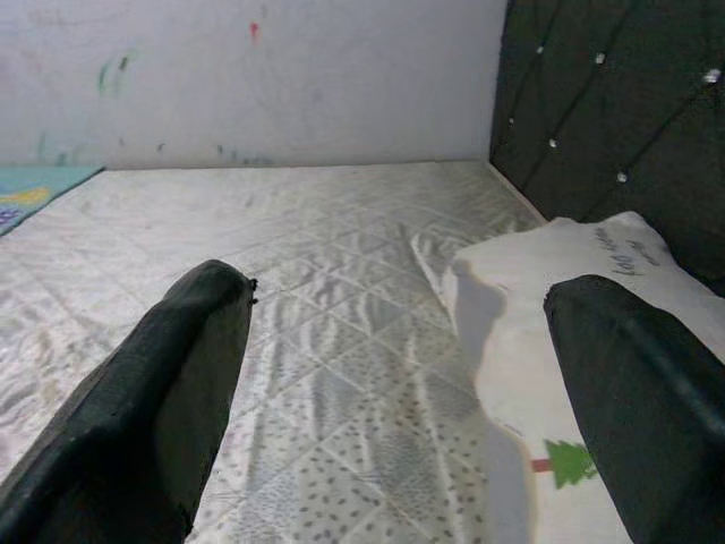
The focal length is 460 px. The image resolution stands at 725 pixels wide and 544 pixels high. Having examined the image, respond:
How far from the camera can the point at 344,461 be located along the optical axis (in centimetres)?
50.5

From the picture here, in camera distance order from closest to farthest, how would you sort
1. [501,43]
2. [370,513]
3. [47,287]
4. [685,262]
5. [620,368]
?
[620,368] → [370,513] → [685,262] → [47,287] → [501,43]

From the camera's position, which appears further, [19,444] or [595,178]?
[595,178]

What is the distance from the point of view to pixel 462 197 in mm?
1164

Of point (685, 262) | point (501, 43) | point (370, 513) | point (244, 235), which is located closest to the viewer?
point (370, 513)

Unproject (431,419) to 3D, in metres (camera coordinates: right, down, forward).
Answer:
(0.082, 0.186, 0.558)

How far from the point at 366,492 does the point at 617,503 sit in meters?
0.441

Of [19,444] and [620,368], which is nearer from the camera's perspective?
[620,368]

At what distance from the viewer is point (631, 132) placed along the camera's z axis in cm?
73.9

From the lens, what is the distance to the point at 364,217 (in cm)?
108.0

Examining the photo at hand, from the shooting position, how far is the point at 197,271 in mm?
91

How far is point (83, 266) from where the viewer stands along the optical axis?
895 mm

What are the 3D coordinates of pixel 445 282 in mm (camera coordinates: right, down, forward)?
(130, 25, 731)

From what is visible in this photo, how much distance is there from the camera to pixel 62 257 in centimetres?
93.0

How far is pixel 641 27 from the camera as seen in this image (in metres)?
0.706

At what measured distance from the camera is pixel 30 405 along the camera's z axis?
0.586 metres

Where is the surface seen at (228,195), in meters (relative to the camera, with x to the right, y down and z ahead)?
(-0.357, -0.188, 1.212)

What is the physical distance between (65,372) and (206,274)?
0.685m

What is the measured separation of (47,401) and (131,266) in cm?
34.8

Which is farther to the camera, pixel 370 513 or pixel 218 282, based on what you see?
pixel 370 513

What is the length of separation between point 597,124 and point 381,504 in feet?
2.420

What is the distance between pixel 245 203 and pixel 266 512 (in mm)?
840

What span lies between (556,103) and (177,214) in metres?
0.894
